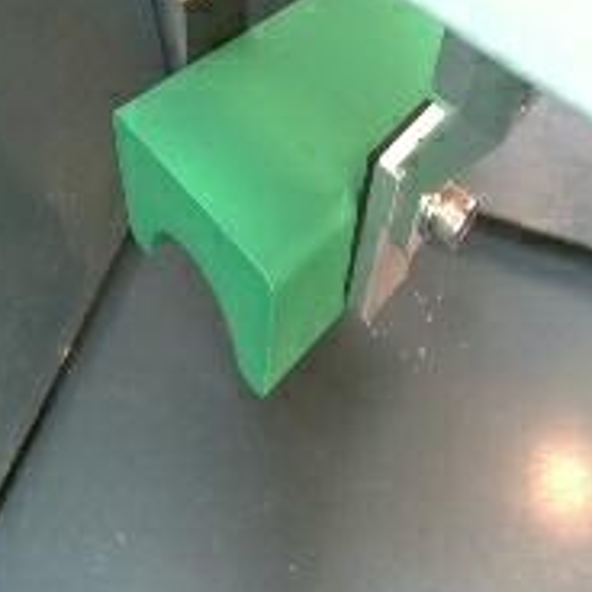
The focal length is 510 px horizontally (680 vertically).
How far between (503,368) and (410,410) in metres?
0.041

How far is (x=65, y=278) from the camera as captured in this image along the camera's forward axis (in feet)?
0.628

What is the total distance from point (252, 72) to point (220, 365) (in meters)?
0.089

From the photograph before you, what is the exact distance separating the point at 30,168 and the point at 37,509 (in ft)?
0.313

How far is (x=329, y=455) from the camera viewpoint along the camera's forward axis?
7.32 inches

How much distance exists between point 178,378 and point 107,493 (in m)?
0.042

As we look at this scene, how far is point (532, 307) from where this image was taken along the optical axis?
21.9 centimetres

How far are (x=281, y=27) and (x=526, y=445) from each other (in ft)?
0.464

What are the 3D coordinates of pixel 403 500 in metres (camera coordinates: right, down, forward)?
(0.038, 0.054, 0.180)

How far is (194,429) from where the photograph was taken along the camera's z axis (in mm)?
187

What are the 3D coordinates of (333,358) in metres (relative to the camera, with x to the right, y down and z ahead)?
(0.014, 0.019, 0.203)

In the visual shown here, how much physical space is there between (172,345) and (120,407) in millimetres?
27

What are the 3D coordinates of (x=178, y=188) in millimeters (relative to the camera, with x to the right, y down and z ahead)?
(-30, -21, 127)

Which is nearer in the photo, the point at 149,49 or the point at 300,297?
the point at 300,297

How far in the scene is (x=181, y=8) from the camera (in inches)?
5.57

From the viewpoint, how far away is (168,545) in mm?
169

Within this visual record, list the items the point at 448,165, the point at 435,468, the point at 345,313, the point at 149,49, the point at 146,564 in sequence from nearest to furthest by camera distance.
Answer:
the point at 448,165 < the point at 146,564 < the point at 435,468 < the point at 345,313 < the point at 149,49

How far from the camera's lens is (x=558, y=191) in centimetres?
22.0

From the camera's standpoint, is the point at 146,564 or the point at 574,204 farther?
the point at 574,204

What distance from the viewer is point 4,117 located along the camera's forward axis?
0.592ft

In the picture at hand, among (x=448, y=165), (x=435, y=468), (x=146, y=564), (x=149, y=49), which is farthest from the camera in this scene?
(x=149, y=49)

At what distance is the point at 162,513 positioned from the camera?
0.173 metres
